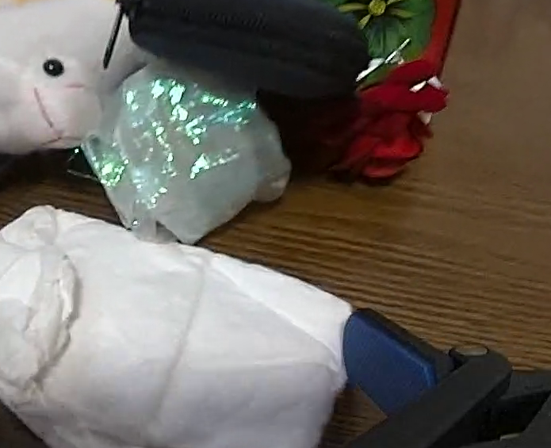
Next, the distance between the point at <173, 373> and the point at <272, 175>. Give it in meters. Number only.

0.084

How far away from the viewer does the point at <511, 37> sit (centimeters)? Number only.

36.1

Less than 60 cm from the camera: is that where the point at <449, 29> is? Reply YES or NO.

YES

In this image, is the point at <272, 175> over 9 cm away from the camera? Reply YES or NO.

YES

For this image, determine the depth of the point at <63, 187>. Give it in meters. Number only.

0.208

